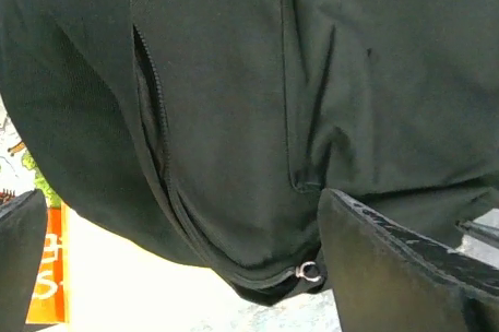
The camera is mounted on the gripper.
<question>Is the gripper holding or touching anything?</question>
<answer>The right finger appears to be up against the dark fabric, but nothing is clearly gripped between the fingers.</answer>
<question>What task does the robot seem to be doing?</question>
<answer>It seems to be handling a dark fabric item with a zipper, perhaps to open or close it.</answer>
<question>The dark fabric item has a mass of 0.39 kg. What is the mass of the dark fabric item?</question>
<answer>0.39 kg</answer>
<question>What is the Euclidean distance from the gripper fingertips to the spot at (329, 42), in centimetres? Format: JSON</question>
<answer>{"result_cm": 21.5}</answer>
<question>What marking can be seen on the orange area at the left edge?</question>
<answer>White lettering</answer>
